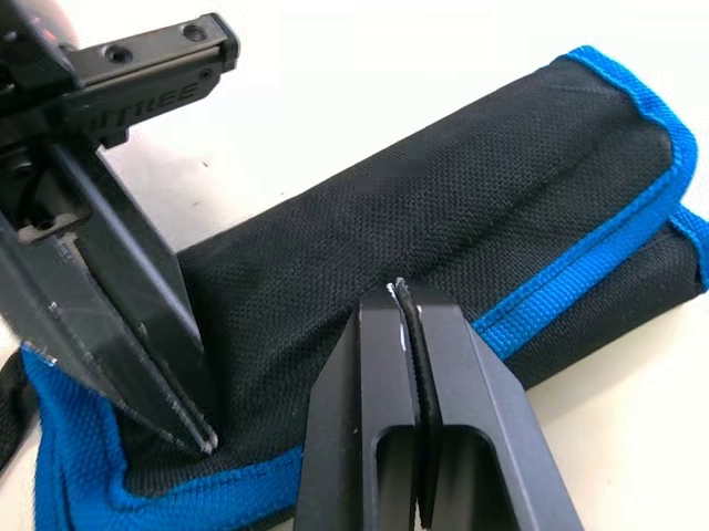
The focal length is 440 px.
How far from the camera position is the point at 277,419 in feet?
0.30

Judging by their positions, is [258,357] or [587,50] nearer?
[258,357]

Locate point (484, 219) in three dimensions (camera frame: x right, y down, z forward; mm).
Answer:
(32, -11, 107)

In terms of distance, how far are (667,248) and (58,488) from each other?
0.15 metres

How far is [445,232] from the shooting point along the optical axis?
0.348 feet

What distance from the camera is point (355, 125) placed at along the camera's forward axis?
0.477ft

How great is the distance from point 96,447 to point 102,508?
0.039 feet

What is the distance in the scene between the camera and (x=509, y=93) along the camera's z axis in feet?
0.43

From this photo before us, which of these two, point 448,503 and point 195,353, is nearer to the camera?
point 448,503

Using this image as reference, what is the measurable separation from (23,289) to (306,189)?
0.07 meters

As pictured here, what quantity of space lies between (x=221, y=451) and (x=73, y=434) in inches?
1.29

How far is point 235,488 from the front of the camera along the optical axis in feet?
0.28

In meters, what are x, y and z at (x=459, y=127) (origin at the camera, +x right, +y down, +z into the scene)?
(0.030, -0.038, 0.123)

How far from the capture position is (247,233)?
0.12 meters

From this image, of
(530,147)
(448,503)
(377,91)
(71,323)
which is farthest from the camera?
(377,91)

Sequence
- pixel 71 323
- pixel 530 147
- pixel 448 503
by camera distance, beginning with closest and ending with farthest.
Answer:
pixel 448 503
pixel 71 323
pixel 530 147

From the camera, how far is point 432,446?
0.195ft

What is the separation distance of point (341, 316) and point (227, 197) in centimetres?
5.7

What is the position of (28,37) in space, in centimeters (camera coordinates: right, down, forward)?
(-5.9, -4.1, 7.7)

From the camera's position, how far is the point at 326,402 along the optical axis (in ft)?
0.20

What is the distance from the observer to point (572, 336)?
0.10m

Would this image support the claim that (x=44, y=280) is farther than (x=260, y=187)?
No
